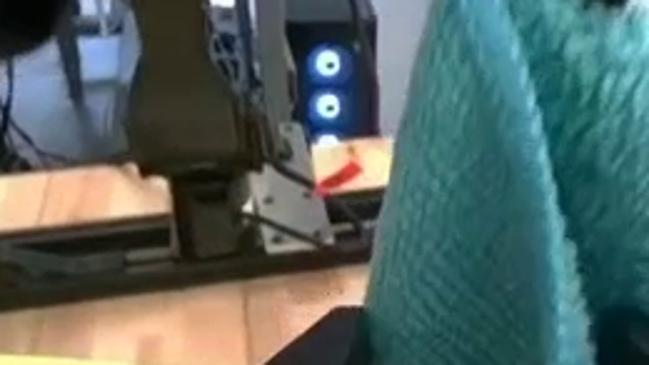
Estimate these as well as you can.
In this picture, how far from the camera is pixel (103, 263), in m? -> 0.594 m
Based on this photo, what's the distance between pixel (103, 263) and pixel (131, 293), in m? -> 0.028 m
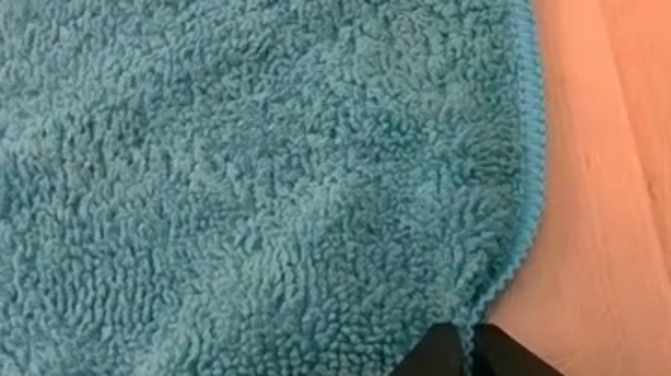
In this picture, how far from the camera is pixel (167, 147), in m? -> 0.128 m
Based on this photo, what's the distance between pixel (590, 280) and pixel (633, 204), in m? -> 0.017 m
